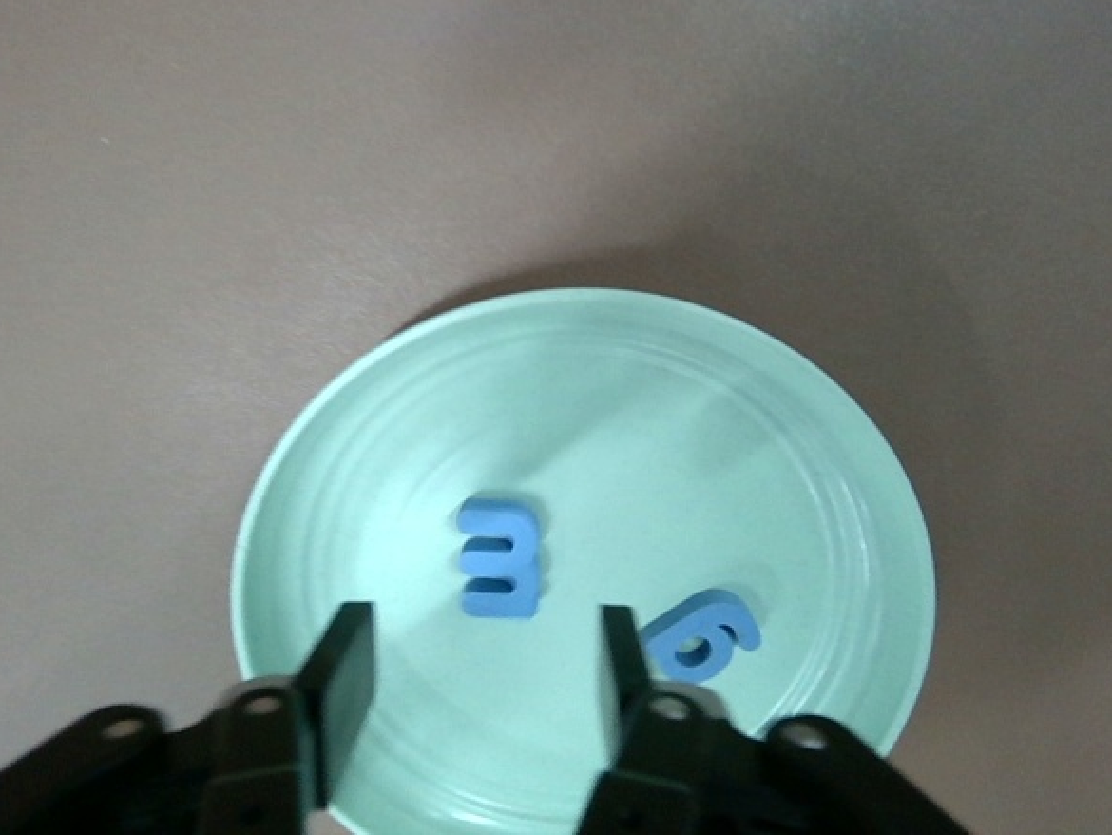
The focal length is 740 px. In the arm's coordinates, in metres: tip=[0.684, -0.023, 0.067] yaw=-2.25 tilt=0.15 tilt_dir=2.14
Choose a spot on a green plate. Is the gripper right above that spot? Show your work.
Green plate: pixel (685, 455)
Going straight down, the gripper lands at: (506, 549)
Offset right in the picture ≈ 0.053 m
Offset up in the picture ≈ 0.028 m
Picture right, in the arm's axes = (cos(yaw), sin(yaw)) = (cos(-2.25), sin(-2.25)) = (-0.628, -0.778)
Picture up, in the arm's axes = (-sin(yaw), cos(yaw)) = (0.778, -0.628)
Move = offset right * picture right + offset up * picture up = 0.053 * (-0.628, -0.778) + 0.028 * (0.778, -0.628) = (-0.011, -0.059) m
Target = tip + move = (0.684, -0.023) + (-0.011, -0.059) = (0.673, -0.082) m
Length of the move = sqrt((-0.011)^2 + (-0.059)^2) = 0.060 m
Lined up (within 0.02 m)? 0.060 >= 0.02, so no
